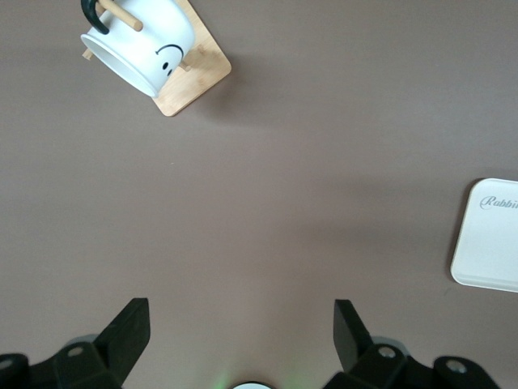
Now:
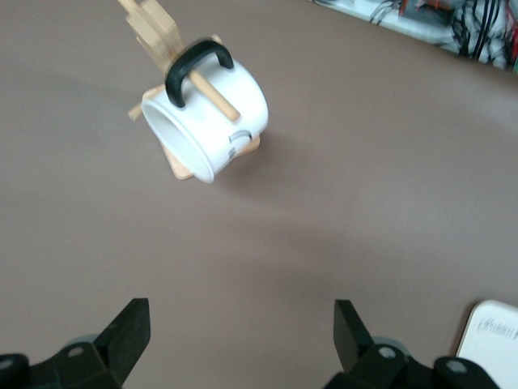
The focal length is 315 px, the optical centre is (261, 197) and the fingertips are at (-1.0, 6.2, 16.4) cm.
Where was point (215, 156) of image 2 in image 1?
[147, 71]
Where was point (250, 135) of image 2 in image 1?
[180, 48]
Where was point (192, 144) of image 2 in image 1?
[128, 67]
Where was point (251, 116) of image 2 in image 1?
[169, 28]
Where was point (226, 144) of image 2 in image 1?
[155, 59]
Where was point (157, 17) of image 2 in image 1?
out of view
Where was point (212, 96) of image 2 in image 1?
[116, 12]
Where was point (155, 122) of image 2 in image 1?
[104, 58]
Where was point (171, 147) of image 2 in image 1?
[127, 77]
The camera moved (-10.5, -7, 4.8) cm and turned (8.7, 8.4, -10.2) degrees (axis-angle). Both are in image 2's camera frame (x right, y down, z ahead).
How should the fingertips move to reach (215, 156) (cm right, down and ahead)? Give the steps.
In image 1: (147, 71)
Lens distortion: small
Corrected for the turn = (147, 71) rotated by (-8.7, -8.4, 10.2) degrees = (120, 96)
Shift in x = 120 - 215 = -95 px
Pixels from centre = 120 - 261 = -141 px
Depth = (focal length * move right - pixels from centre * move ahead) / shift = (315 * (-10.5) - (-141) * 4.8) / (-95) = (-3307.5 - (-676.8)) / (-95) = -2630.7 / (-95) = 27.7 cm
Right of the camera = (x - centre x) * depth / focal length = (215 - 261) * 27.7 / 315 = -4.0 cm
Down from the camera = (y - centre y) * depth / focal length = (156 - 197) * 27.7 / 315 = -3.6 cm
Offset = (right, down, depth) - fingertips = (-4.0, -3.6, 27.7) - (-1.0, 6.2, 16.4) = (-3.0, -9.8, 11.3) cm
If I closed now, would that point be between the fingertips? no
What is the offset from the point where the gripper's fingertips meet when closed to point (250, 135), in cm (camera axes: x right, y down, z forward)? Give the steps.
In image 1: (180, 48)
Lens distortion: small
Corrected for the turn = (180, 48) rotated by (-8.7, -8.4, 10.2) degrees = (159, 82)
Shift in x = 159 - 250 = -91 px
Pixels from centre = 159 - 261 = -102 px
Depth = (focal length * move right - pixels from centre * move ahead) / shift = (315 * (-10.5) - (-102) * 4.8) / (-91) = (-3307.5 - (-489.6)) / (-91) = -2817.9 / (-91) = 31.0 cm
Right of the camera = (x - centre x) * depth / focal length = (250 - 261) * 31.0 / 315 = -1.1 cm
Down from the camera = (y - centre y) * depth / focal length = (135 - 197) * 31.0 / 315 = -6.1 cm
Offset = (right, down, depth) - fingertips = (-1.1, -6.1, 31.0) - (-1.0, 6.2, 16.4) = (-0.1, -12.3, 14.6) cm
If I closed now, would that point be between the fingertips? no
